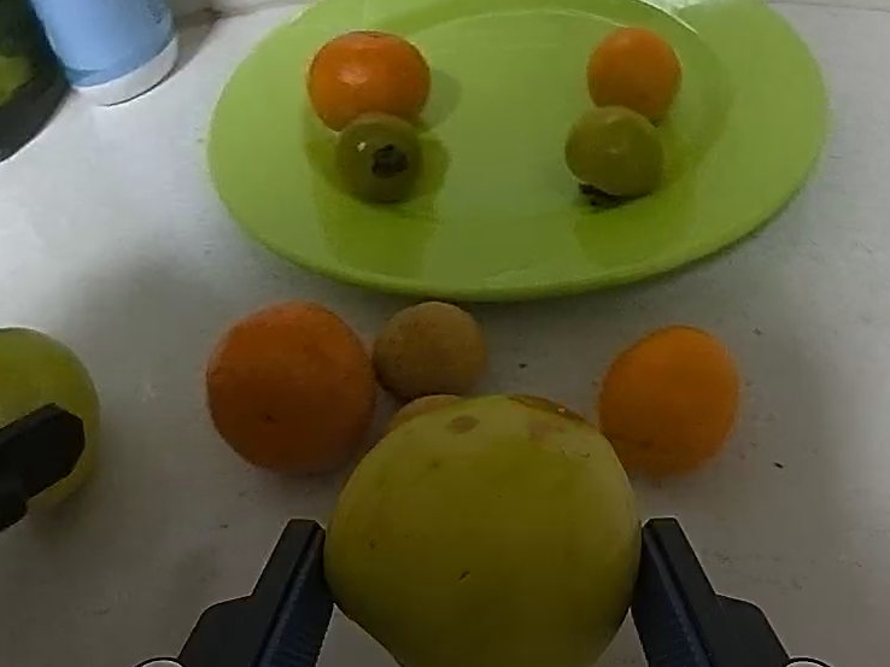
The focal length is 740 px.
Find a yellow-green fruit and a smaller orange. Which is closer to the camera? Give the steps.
Yellow-green fruit: pixel (480, 548), depth ~ 9.4 cm
Smaller orange: pixel (359, 74), depth ~ 23.2 cm
Comparison: 9.4 < 23.2
Closer to the camera: yellow-green fruit
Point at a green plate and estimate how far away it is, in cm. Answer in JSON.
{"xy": [507, 25], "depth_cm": 29.7}
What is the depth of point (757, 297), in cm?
20.1
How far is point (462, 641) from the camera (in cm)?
9.4
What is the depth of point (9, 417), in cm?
15.1
